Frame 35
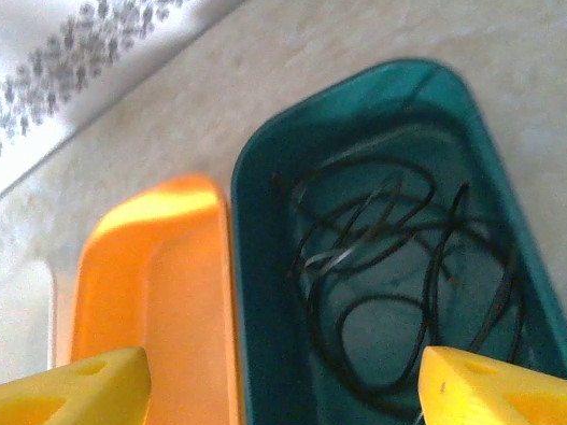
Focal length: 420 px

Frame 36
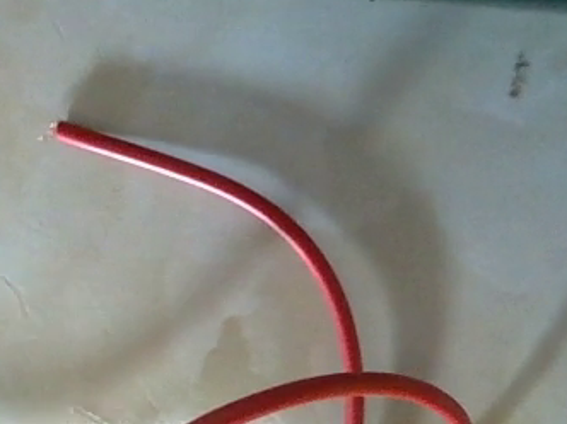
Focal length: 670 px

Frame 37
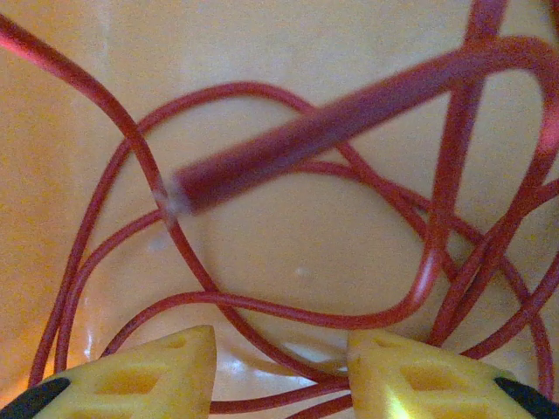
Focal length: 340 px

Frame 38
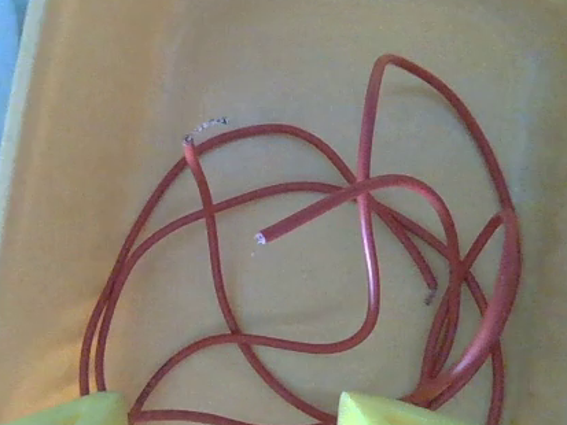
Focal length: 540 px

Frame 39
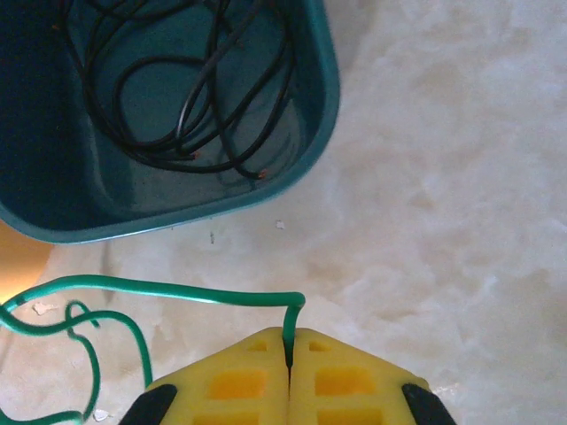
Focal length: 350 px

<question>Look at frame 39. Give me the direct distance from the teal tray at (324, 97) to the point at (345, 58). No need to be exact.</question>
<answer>82 mm.</answer>
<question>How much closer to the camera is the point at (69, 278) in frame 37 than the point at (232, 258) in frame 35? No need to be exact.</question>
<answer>176 mm.</answer>
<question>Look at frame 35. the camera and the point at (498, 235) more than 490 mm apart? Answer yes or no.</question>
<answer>No.</answer>
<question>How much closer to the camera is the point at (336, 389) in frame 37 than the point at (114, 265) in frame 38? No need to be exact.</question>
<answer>96 mm.</answer>
